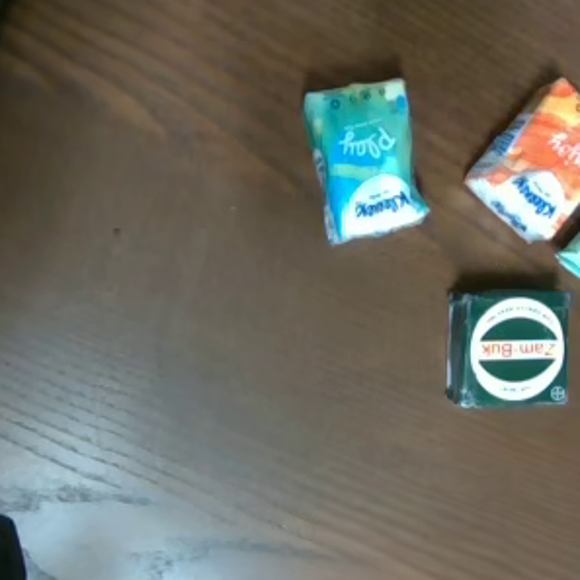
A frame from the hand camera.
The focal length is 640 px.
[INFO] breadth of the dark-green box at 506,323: 6.6 centimetres.
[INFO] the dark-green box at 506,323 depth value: 34.0 centimetres.
